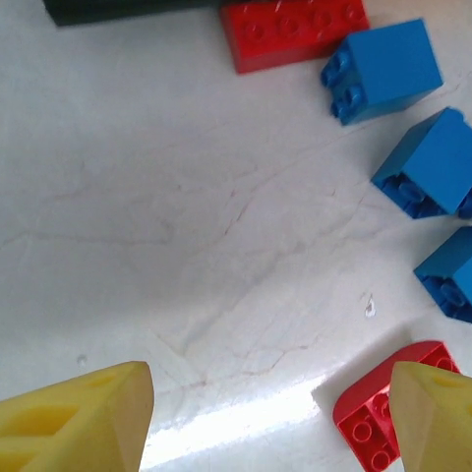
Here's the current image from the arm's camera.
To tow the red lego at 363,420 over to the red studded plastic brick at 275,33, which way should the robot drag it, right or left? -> left
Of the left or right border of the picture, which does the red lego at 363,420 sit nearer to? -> right
